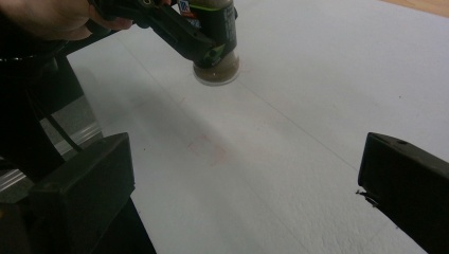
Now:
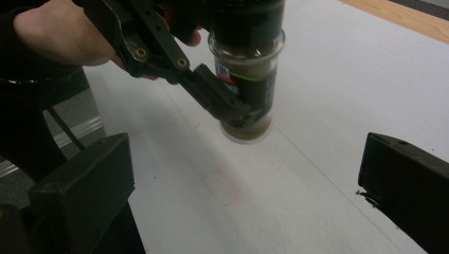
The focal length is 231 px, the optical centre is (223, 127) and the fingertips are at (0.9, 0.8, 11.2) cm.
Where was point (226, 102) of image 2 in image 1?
[189, 34]
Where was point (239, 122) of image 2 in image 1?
[207, 60]
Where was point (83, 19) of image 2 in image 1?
out of view
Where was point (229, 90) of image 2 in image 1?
[192, 25]
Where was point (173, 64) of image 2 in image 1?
[138, 2]
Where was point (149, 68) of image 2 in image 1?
[119, 9]
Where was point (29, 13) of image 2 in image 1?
out of view
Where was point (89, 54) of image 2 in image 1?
[67, 16]
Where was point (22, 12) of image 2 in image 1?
out of view
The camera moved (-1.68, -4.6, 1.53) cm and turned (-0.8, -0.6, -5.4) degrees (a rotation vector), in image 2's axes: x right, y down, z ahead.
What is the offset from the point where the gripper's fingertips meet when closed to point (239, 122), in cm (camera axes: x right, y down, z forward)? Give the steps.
Match in image 1: (207, 60)
Lens distortion: small
Corrected for the turn = (207, 60) rotated by (0.8, 0.6, 5.4) degrees = (216, 55)
Parallax in y = 55 − 122 = -67 px
Pixels from centre = 55 − 127 = -72 px
Depth = (focal length × move down − pixels from centre × move ahead) ÷ parallax = (231 × (-4.6) − (-72) × 1.53) ÷ (-67) = (-1062.6 − (-110.16)) ÷ (-67) = -952.44 ÷ (-67) = 14.2 cm
Right of the camera = (x − centre x) × depth ÷ focal length = (239 − 223) × 14.2 ÷ 231 = 1.0 cm
Down from the camera = (y − centre y) × depth ÷ focal length = (122 − 127) × 14.2 ÷ 231 = -0.3 cm
From the fingertips = (right, down, depth) − fingertips = (1.0, -0.3, 14.2) − (0.9, 0.8, 11.2) = (0.1, -1.1, 3.0) cm
Between the fingers? no
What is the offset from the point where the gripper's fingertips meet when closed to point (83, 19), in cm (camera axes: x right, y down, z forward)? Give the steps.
Match in image 1: out of view, so can't triangulate
Estimated depth ≈ 15.3 cm
Right of the camera ≈ -9.4 cm
Down from the camera ≈ -7.3 cm
From the fingertips = (right, down, depth) − fingertips = (-9.4, -7.3, 15.3) − (0.9, 0.8, 11.2) = (-10.3, -8.1, 4.1) cm
Between the fingers? no
